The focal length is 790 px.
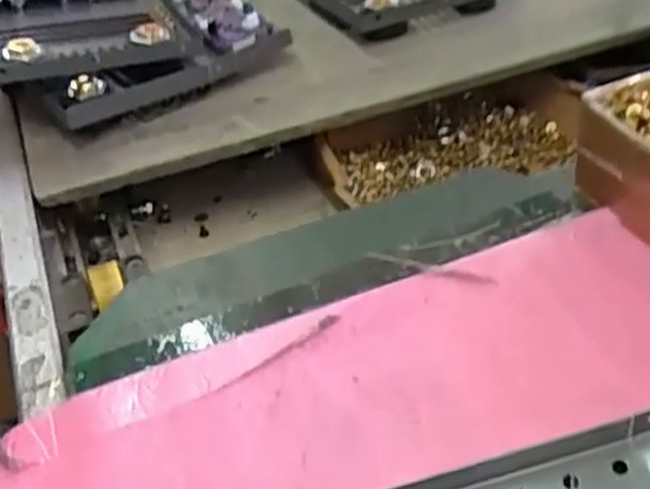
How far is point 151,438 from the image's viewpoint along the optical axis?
1.086 feet

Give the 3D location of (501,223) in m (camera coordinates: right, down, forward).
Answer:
(0.094, -0.011, 0.420)

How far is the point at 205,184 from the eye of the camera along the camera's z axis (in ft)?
2.074

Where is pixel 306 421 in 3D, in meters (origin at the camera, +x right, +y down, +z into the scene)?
(-0.008, 0.074, 0.332)

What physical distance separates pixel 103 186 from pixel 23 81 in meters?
0.110

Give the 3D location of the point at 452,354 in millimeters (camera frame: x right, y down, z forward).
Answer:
(57, 49, 349)

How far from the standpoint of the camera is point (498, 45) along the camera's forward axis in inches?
24.46

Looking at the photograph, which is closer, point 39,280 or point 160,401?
point 160,401

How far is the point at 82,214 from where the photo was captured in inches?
23.40

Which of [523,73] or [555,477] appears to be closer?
[555,477]

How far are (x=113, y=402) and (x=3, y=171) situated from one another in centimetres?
26.0

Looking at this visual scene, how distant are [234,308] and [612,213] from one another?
0.198m

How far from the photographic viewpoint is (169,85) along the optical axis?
58.2 cm

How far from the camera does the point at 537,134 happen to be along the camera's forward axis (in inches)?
24.37

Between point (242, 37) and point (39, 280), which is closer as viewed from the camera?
point (39, 280)

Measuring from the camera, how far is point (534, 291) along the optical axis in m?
0.364

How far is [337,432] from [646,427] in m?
0.143

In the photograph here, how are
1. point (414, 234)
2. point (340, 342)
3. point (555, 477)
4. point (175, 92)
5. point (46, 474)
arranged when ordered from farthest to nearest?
1. point (175, 92)
2. point (414, 234)
3. point (340, 342)
4. point (46, 474)
5. point (555, 477)

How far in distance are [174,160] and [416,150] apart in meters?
0.192

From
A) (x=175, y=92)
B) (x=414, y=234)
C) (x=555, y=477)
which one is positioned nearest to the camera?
(x=555, y=477)

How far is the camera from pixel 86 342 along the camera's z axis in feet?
1.264

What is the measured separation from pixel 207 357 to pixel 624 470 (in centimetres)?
20.2

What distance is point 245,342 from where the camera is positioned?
366 mm
